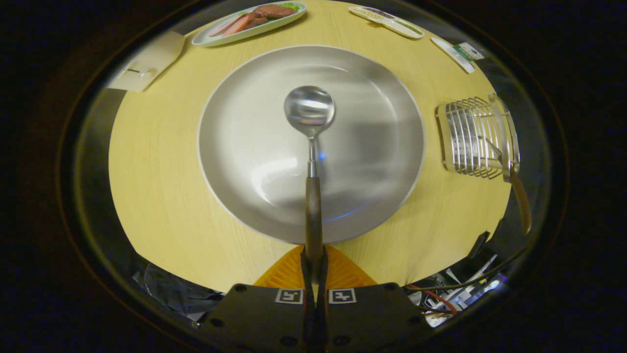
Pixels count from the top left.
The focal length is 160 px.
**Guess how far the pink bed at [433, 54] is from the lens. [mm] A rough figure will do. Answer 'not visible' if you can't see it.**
not visible

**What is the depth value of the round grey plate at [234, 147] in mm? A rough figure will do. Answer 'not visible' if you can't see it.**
~149 mm

